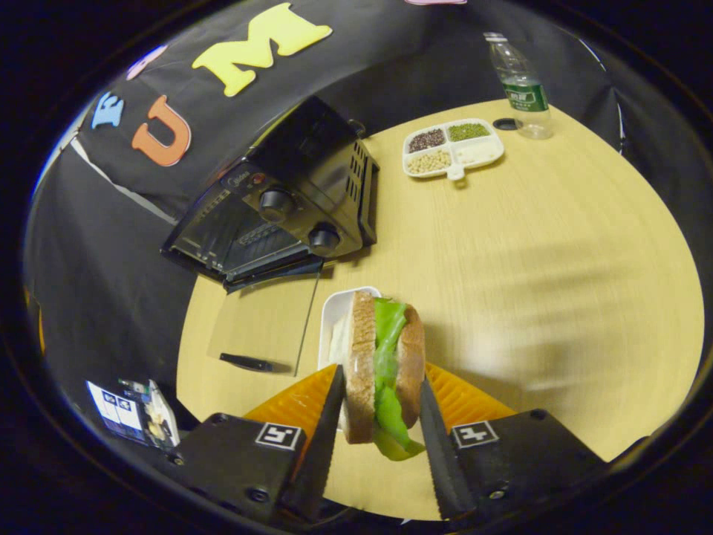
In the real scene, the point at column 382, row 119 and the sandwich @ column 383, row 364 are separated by 59.2 centimeters, point to point.
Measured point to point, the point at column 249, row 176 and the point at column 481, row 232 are 24.4 centimeters apart.
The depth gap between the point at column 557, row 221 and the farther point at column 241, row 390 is 18.9 centimeters.
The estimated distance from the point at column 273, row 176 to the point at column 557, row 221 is 29.0 centimeters.
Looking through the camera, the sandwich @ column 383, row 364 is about 11.4 centimeters away.
